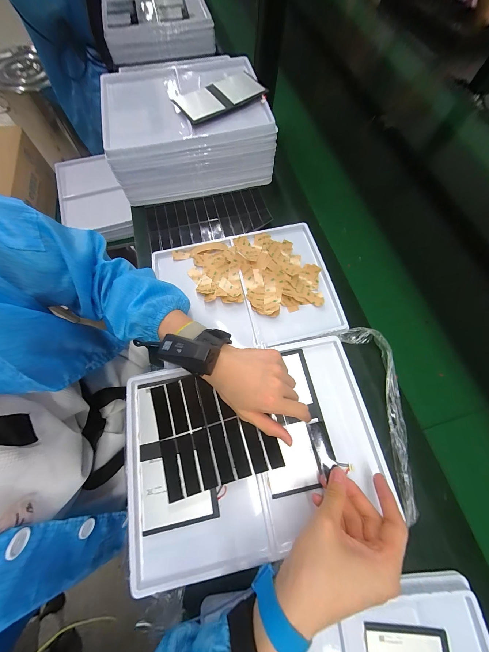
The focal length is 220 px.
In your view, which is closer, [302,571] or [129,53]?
[302,571]

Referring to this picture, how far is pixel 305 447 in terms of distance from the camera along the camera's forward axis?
29.6cm

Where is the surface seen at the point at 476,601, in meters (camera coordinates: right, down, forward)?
(0.270, 0.320, 0.260)

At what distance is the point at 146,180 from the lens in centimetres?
45.8

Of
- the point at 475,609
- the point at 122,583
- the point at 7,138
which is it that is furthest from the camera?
the point at 122,583

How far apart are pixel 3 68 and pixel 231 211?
1862 mm

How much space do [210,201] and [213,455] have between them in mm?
517

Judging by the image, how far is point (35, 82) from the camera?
1.234m

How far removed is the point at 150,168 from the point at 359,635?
76.3cm

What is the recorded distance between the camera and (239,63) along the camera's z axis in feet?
1.576

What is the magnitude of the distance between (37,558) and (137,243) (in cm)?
49.8

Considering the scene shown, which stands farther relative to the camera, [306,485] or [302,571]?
[306,485]

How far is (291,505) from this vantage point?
27.5 cm

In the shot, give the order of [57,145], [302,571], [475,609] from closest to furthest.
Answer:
[302,571] → [475,609] → [57,145]

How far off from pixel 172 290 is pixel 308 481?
316 millimetres

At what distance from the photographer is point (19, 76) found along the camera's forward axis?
48.97 inches

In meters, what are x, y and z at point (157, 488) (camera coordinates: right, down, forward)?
(-0.108, 0.203, 0.279)

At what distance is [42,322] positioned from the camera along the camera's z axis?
24.4cm

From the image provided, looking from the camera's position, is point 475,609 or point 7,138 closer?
point 475,609

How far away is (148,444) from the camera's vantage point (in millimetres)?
296

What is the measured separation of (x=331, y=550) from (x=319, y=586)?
26 mm

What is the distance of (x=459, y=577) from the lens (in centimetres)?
27.7

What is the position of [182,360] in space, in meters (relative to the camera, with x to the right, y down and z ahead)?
(-0.070, 0.039, 0.249)
